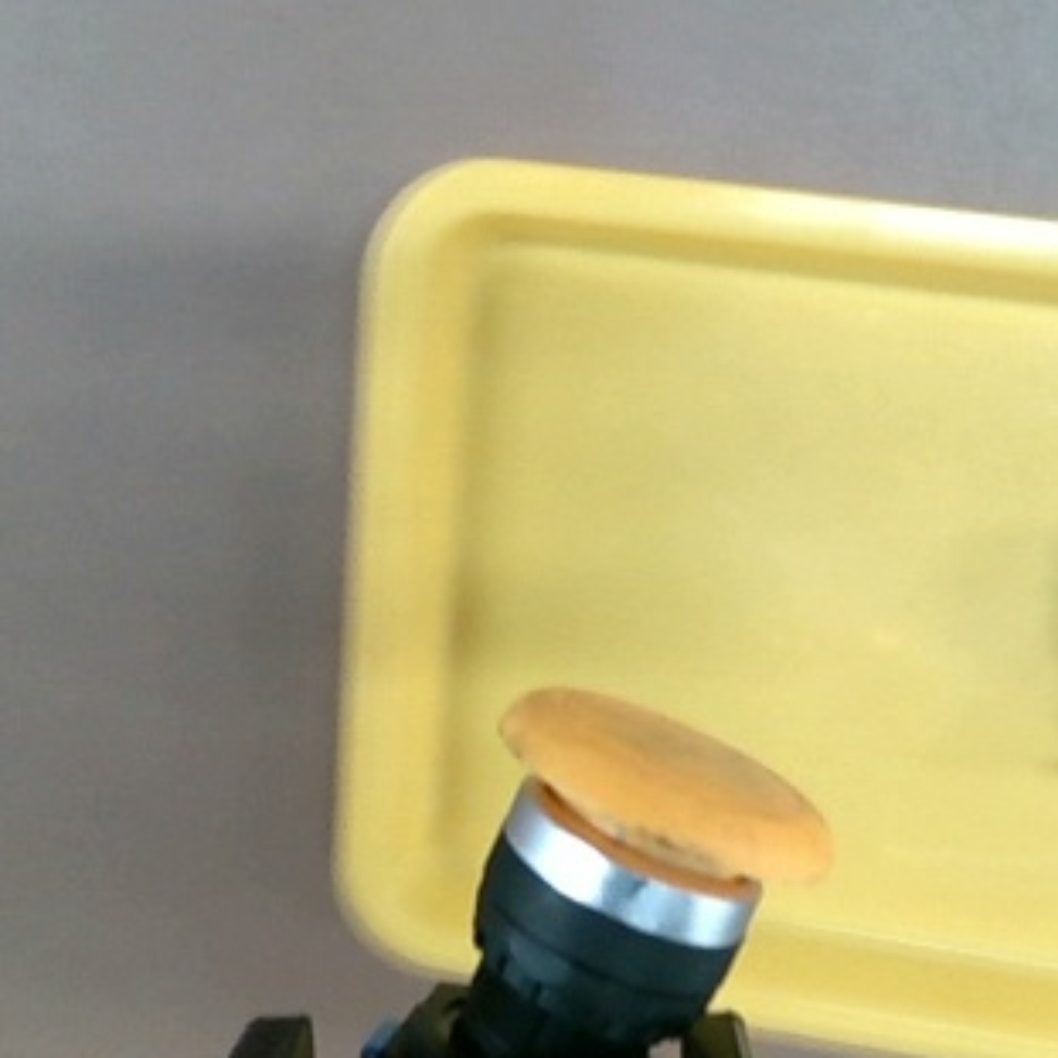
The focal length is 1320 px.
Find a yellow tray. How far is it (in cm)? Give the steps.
Position in the image: (770, 467)
Opposite edges: (902, 1053), (996, 218)
Size in the image = √((996 - 902)² + (1053 - 218)²) = 840 px
True size ≈ 26.2 cm
Depth = focal length · true size / size in the image = 1320 · 26.2 / 840 = 41.2 cm
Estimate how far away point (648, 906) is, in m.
0.133
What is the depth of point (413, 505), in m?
0.405
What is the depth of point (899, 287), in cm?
38.0
